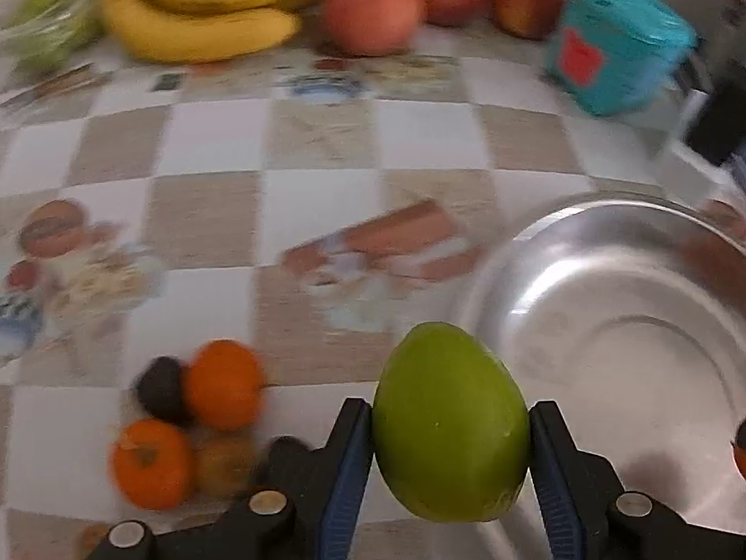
comparing the teal box @ (617, 43) and the green fruit @ (451, 413), the one that's actually smaller is the green fruit.
the green fruit @ (451, 413) is the destination; in depth from the camera, the steel bowl @ (626, 311) goes closer
To reach the green fruit @ (451, 413), the steel bowl @ (626, 311) would have to move horizontally in the image, toward the left.
the depth move for the green fruit @ (451, 413) to reach the teal box @ (617, 43), relative to the camera, is farther
The way the green fruit @ (451, 413) must go, vertically in the frame, to land at the teal box @ (617, 43) is up.
The steel bowl @ (626, 311) is the target; the vertical direction the teal box @ (617, 43) needs to travel in the image is down.
Horizontal move in the image needed to bring the green fruit @ (451, 413) to the teal box @ (617, 43): right.
